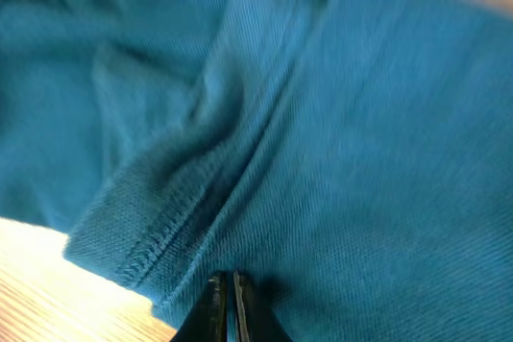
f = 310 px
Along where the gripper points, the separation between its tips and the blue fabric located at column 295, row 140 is 5 centimeters.
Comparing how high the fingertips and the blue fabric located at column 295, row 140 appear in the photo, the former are lower.
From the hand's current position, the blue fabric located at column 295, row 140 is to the right.
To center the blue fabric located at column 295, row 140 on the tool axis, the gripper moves 2 centimeters to the right and 3 centimeters up.
